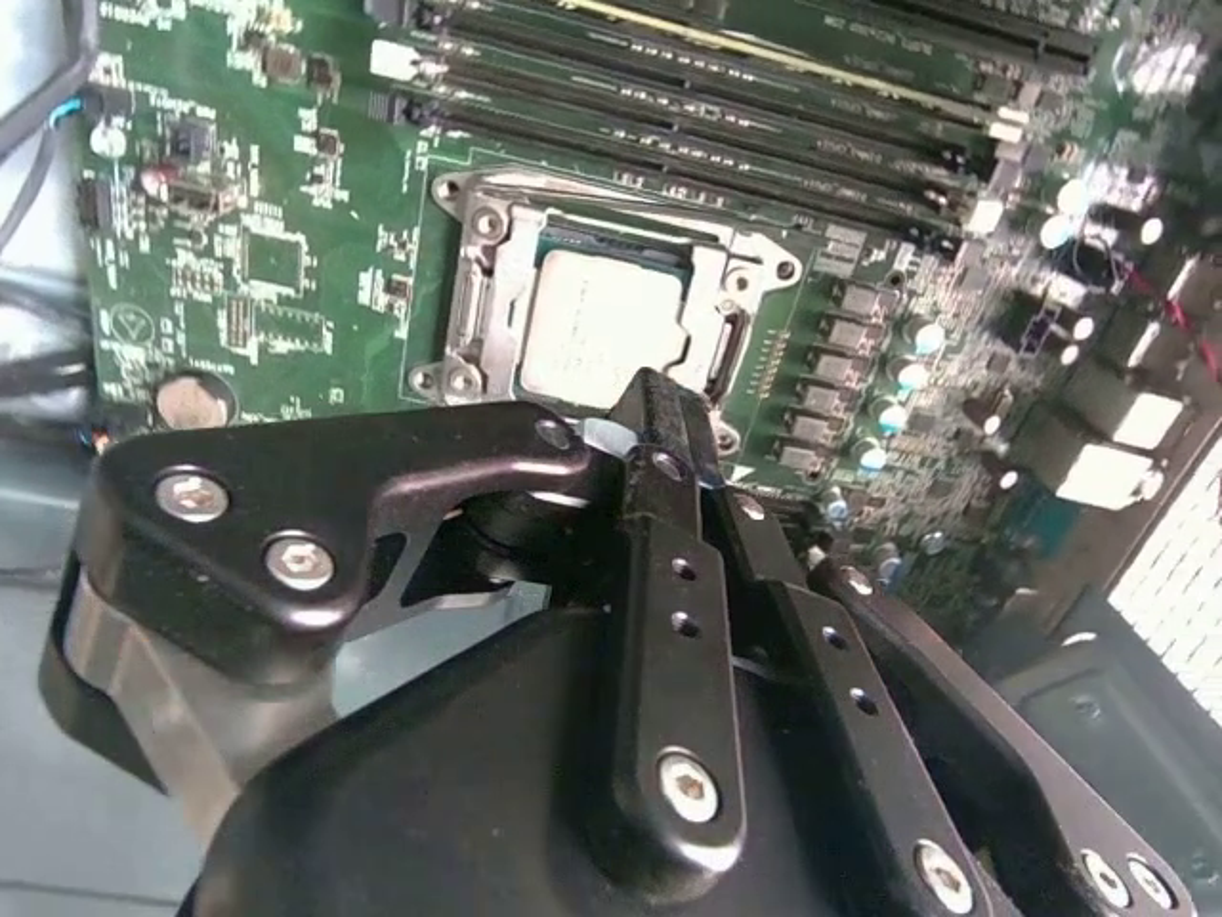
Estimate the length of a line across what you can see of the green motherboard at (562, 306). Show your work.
Real size ≈ 29.7 cm
Opposite edges: (94, 306), (1123, 306)
Apparent size = 1123 − 94 = 1029 px
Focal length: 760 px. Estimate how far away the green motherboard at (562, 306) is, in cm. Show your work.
Depth = focal length × real size ÷ apparent size = 760 × 29.7 ÷ 1029 = 21.9 cm
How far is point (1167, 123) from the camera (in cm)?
19.6
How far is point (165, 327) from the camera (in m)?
0.219
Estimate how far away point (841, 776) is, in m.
0.073
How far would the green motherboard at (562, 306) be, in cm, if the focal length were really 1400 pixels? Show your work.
Depth = focal length × real size ÷ apparent size = 1400 × 29.7 ÷ 1029 = 40.4 cm
